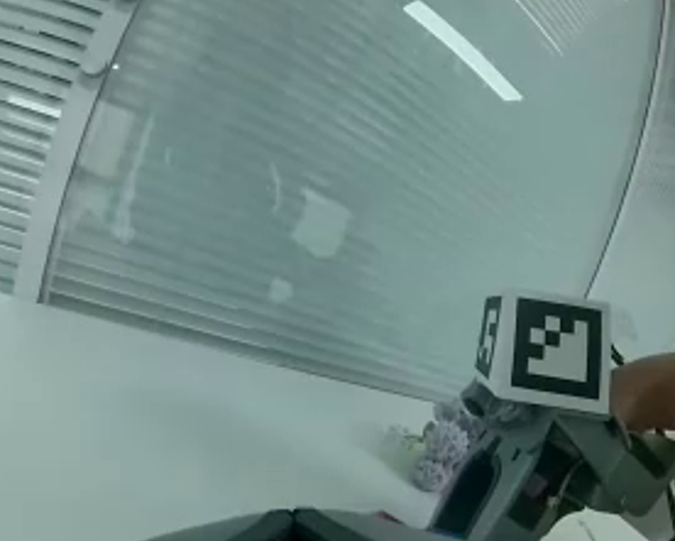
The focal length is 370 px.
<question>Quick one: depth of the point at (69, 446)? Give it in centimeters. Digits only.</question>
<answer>18.6</answer>
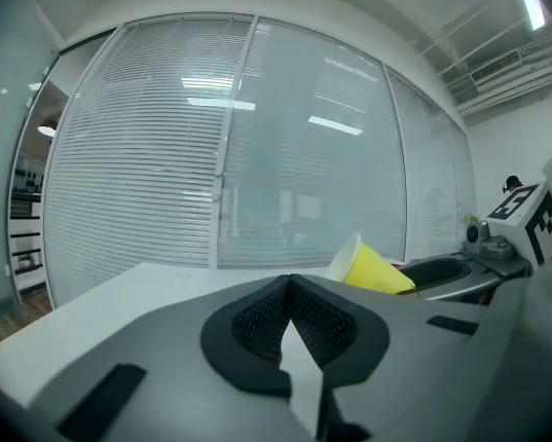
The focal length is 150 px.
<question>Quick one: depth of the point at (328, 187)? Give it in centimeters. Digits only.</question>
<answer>68.5</answer>
